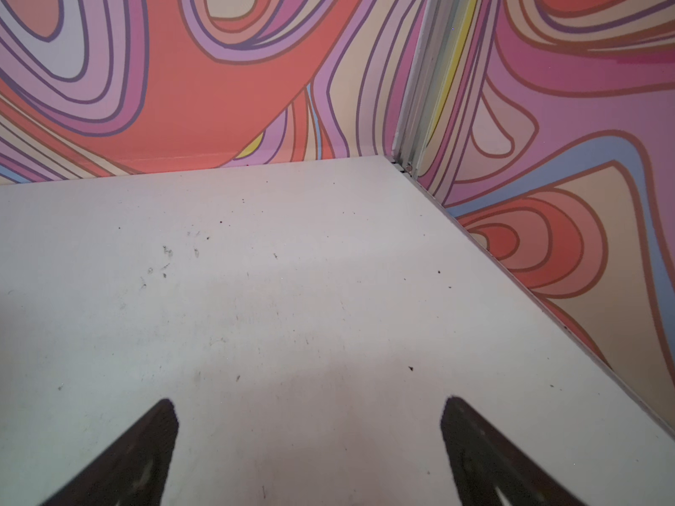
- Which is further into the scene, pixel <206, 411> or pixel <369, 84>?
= pixel <369, 84>
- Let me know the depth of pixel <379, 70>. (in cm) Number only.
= 40.8
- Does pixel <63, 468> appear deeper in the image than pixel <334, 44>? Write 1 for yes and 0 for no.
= 0
